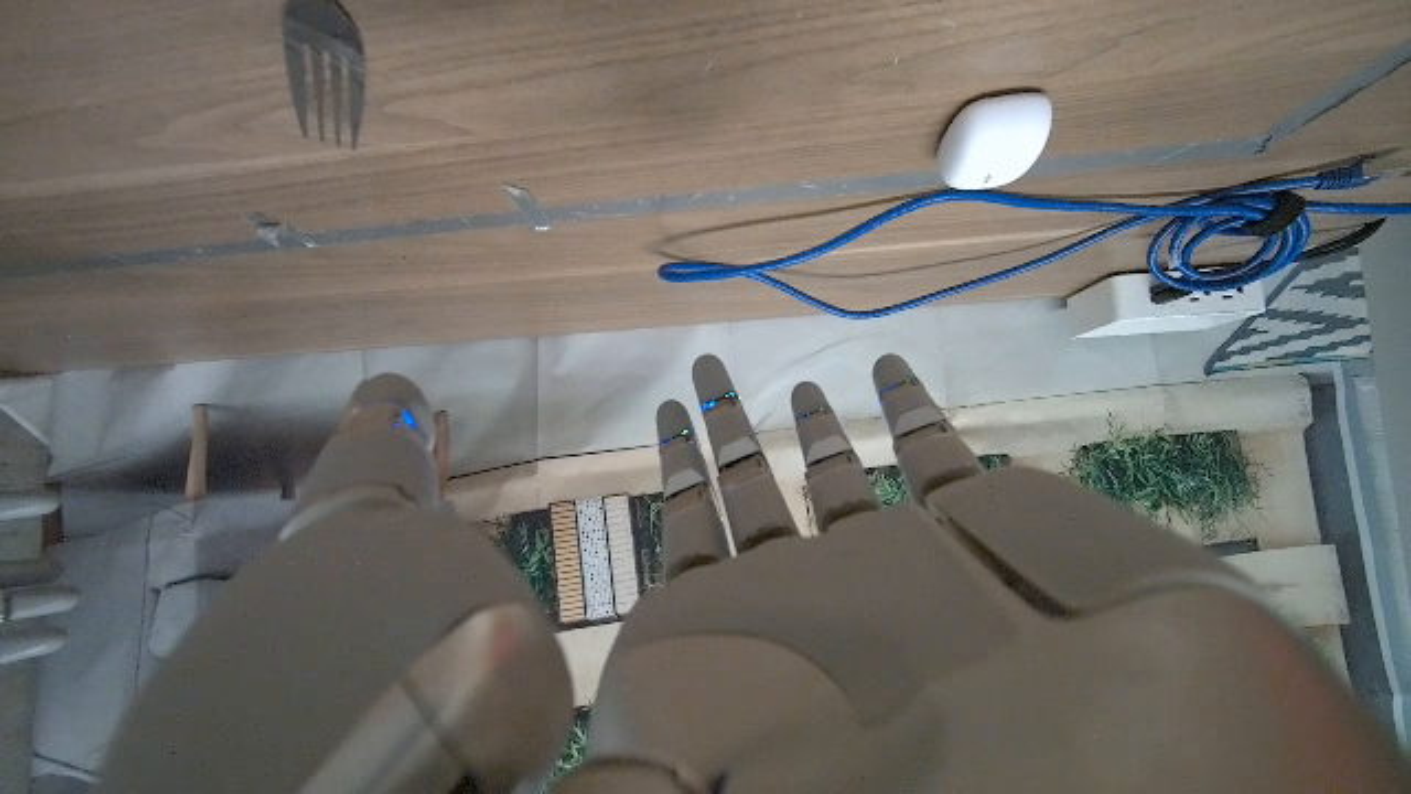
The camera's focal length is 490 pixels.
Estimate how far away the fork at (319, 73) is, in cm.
19.1
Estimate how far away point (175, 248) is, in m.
0.339
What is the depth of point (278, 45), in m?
0.190
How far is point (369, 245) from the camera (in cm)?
35.2
